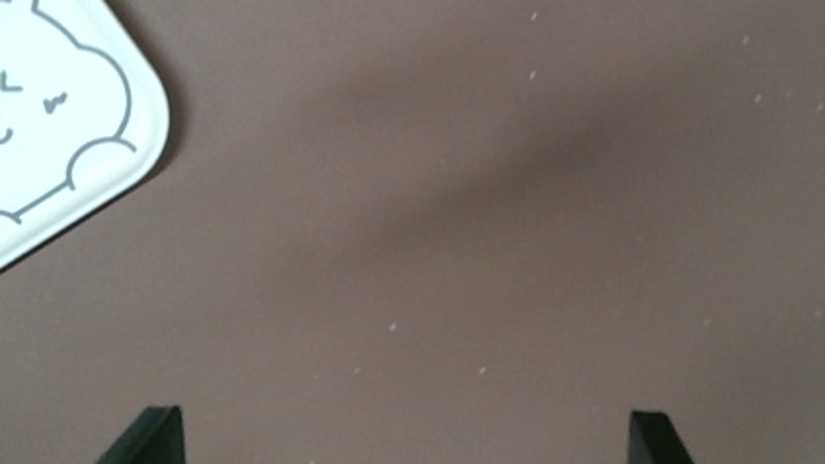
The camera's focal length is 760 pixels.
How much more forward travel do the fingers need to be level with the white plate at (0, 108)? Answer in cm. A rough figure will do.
It's 15 cm.
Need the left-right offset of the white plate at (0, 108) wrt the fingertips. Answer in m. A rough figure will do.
0.18 m left or so.
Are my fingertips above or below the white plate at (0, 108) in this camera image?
In the camera image, the fingertips are below the white plate at (0, 108).
